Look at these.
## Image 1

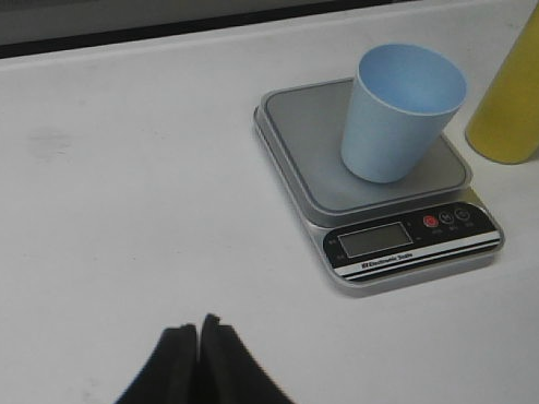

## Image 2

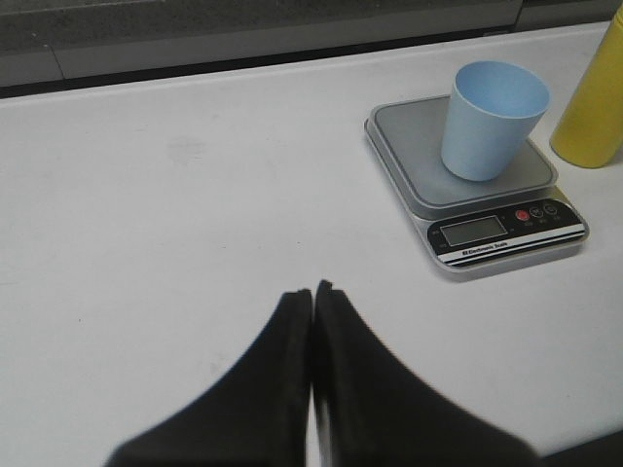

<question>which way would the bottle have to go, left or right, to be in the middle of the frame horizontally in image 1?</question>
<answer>Left.</answer>
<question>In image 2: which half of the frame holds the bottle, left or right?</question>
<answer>Right.</answer>
